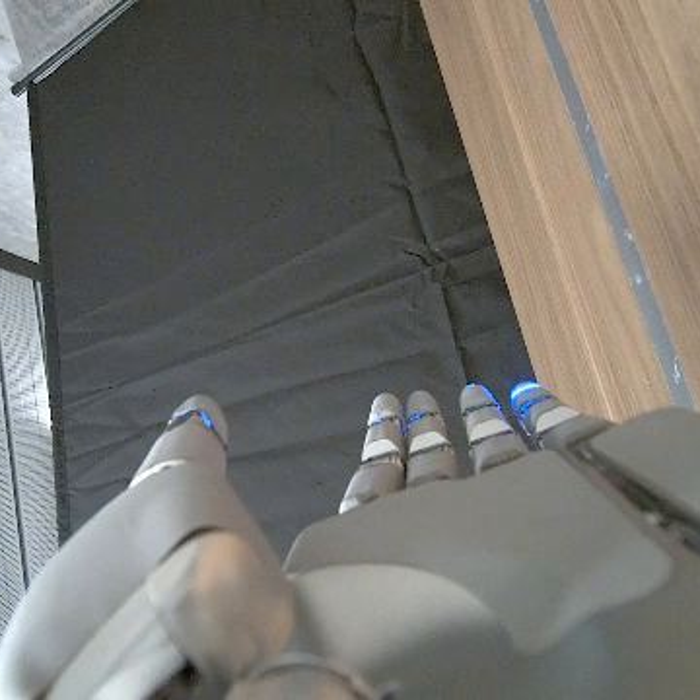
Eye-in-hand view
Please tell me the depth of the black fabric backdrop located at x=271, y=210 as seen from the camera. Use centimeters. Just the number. 73.2
